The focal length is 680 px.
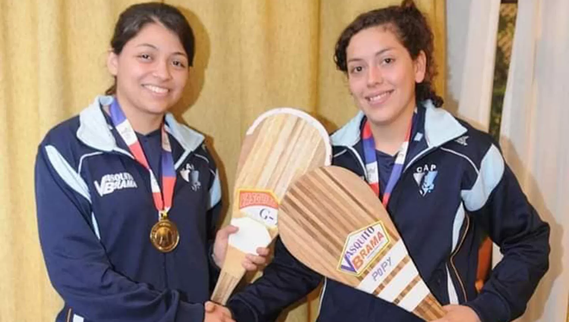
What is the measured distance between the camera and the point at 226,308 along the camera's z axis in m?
1.43

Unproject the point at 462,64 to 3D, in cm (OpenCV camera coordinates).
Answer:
(49, -26, 186)

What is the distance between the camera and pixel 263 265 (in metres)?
1.56

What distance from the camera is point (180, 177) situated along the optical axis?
150 centimetres

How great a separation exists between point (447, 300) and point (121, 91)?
806 millimetres

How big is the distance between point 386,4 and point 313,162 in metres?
0.54

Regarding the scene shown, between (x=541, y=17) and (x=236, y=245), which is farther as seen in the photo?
(x=541, y=17)

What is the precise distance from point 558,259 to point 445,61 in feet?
1.97

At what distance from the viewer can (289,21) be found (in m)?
1.74

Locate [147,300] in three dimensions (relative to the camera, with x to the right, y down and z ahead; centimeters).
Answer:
(-26, 27, 131)

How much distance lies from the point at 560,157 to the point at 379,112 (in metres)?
0.64

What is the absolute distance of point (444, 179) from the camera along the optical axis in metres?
1.39

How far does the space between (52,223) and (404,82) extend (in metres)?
0.76

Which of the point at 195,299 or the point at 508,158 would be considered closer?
the point at 195,299

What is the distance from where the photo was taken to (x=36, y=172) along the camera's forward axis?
136 centimetres

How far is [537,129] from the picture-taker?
1.80 m

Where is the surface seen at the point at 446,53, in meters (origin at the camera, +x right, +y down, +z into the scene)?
(0.44, -0.29, 1.88)

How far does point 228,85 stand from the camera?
178 cm

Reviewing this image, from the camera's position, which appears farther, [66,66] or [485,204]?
[66,66]

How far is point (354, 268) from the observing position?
135cm

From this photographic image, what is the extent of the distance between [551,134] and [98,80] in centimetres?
116
